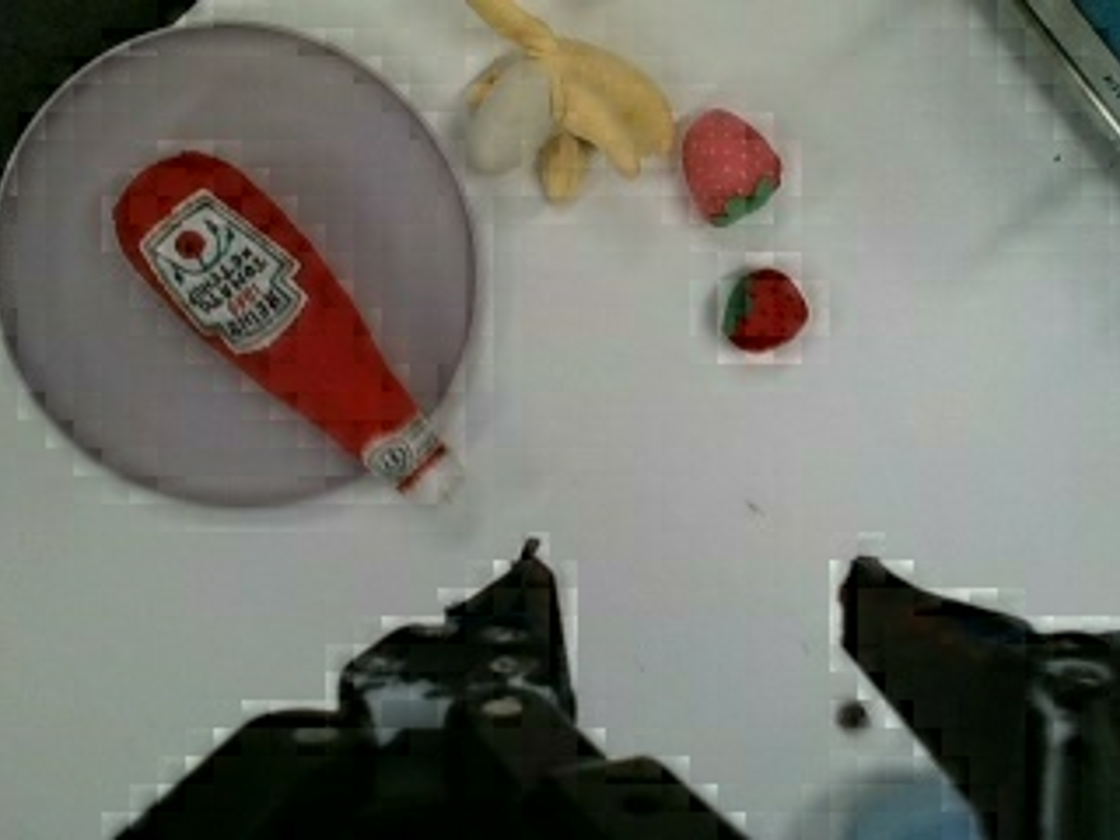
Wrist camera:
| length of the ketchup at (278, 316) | 20.9 cm |
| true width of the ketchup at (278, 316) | 5.9 cm |
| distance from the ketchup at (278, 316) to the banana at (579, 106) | 17.7 cm |
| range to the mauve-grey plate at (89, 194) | 50.5 cm |
